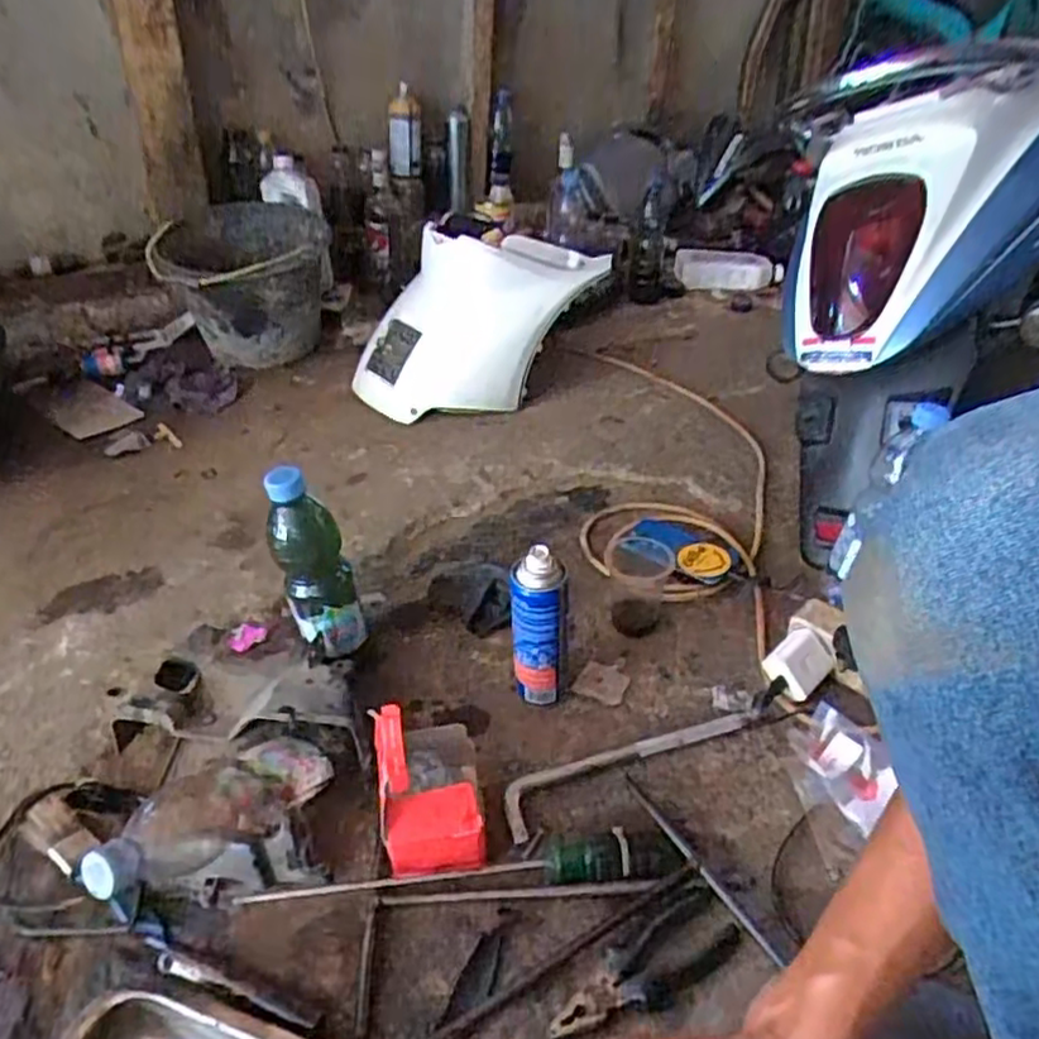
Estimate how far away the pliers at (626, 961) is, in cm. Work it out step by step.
Edge pixels: (548, 1035), (710, 895)
Physical span across the line of sight ≈ 15.5 cm
Span in the image = √((710 - 548)² + (1035 - 895)²) = 214 px
Focal length ≈ 810 px
Distance = focal length · physical span / span in the image = 810 · 15.5 / 214 = 58.7 cm
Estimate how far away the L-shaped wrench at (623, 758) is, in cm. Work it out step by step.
Edge pixels: (512, 843), (760, 715)
Physical span across the line of sight ≈ 25.6 cm
Span in the image = √((760 - 512)² + (843 - 715)²) = 279 px
Distance = focal length · physical span / span in the image = 810 · 25.6 / 279 = 74.3 cm
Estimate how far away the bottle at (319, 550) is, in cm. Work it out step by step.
Edge pixels: (278, 466), (342, 658)
Physical span across the line of sight ≈ 19.4 cm
Span in the image = √((342 - 278)² + (658 - 466)²) = 202 px
Distance = focal length · physical span / span in the image = 810 · 19.4 / 202 = 77.8 cm
